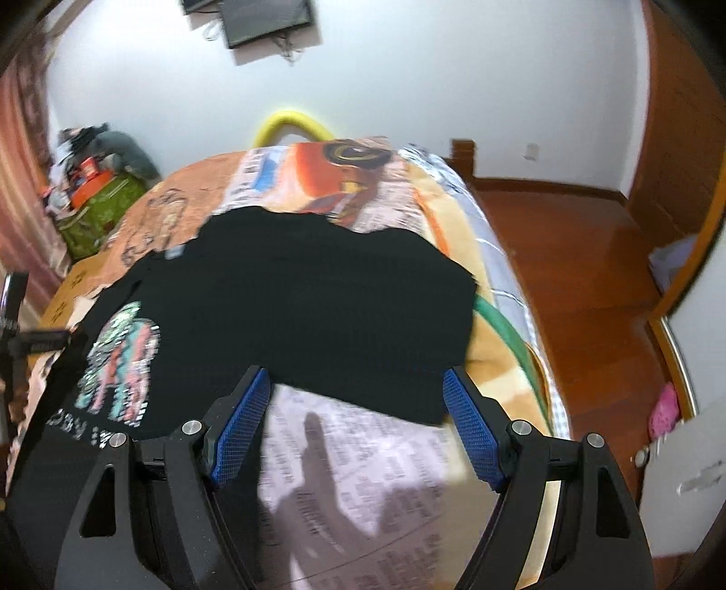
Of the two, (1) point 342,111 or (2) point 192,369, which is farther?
(1) point 342,111

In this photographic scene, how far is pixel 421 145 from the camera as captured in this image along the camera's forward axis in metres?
1.207

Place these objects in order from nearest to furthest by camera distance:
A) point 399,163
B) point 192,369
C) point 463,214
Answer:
1. point 192,369
2. point 463,214
3. point 399,163

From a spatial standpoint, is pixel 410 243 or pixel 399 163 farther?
pixel 399 163

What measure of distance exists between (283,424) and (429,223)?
0.307 metres

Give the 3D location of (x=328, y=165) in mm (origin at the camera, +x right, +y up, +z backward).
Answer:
(-48, 259, -486)

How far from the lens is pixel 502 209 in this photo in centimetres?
123.9

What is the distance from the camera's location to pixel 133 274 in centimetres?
34.6

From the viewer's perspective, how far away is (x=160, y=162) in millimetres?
1207

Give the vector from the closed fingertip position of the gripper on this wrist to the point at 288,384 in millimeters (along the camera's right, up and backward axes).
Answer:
(-43, -16, -41)

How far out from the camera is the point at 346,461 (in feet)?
0.443

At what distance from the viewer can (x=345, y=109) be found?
3.547 feet

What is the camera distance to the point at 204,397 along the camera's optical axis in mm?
176

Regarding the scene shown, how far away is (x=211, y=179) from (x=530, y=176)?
1.576 meters

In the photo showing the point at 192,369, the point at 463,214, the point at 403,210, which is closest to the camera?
the point at 192,369

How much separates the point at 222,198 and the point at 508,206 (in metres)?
1.350

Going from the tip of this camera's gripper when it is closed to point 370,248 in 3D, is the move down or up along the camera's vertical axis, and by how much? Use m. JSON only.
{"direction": "up", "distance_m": 0.086}

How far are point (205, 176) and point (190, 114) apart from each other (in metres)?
0.941

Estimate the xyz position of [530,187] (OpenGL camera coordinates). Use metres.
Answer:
(1.017, 0.663, -1.291)

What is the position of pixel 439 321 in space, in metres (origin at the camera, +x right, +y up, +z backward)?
(0.059, -0.013, -0.187)

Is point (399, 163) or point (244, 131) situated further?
point (244, 131)

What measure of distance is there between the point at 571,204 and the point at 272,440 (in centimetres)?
183.5

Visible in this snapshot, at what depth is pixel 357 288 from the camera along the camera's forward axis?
0.721 feet

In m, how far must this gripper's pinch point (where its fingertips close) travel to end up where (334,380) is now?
0.040

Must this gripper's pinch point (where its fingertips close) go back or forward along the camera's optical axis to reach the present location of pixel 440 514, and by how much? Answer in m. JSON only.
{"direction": "back", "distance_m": 0.021}

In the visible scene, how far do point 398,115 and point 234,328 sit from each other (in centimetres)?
129.6

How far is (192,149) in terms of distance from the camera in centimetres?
118.6
